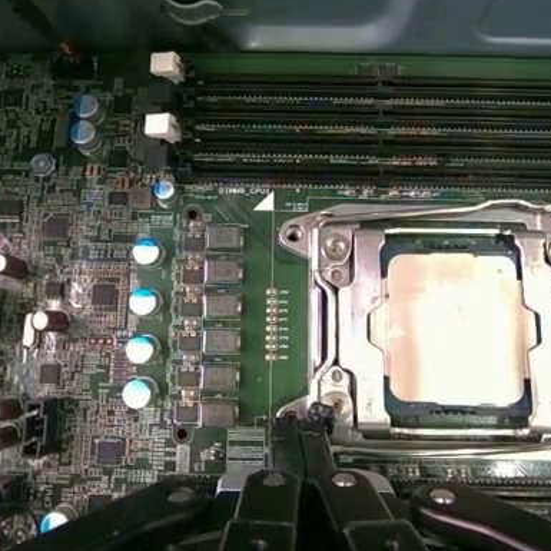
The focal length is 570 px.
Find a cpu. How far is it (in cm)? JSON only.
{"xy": [451, 328], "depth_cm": 16.6}
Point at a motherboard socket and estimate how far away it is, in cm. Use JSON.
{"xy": [338, 296], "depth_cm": 17.1}
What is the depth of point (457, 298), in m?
0.168
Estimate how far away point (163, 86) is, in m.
0.175
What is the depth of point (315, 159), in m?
0.185
